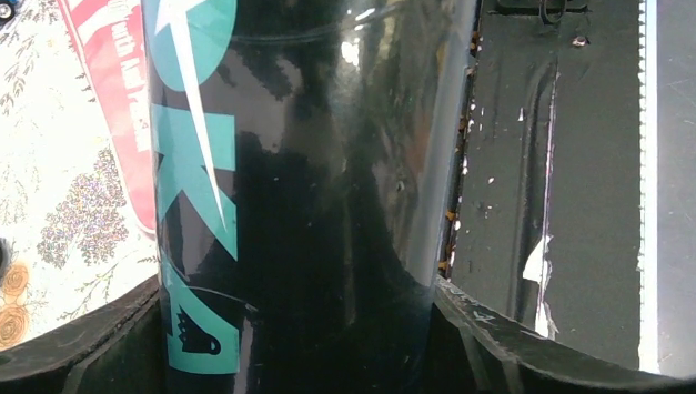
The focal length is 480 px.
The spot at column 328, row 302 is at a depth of 8.1 cm.
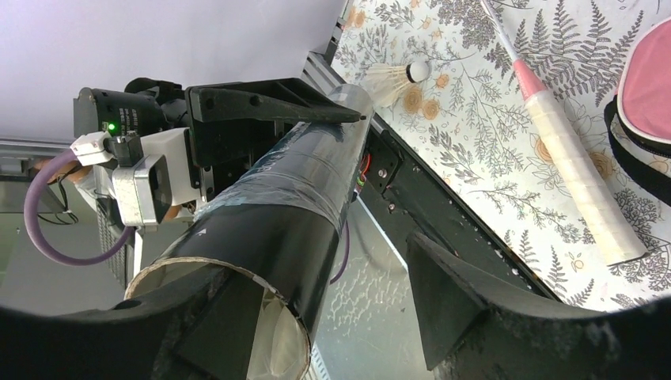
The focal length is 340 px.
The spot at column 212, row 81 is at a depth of 72.7 cm.
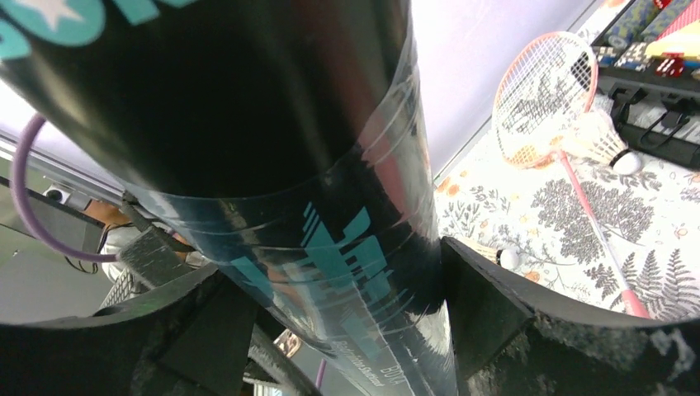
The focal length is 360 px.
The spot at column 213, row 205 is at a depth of 6.4 cm.
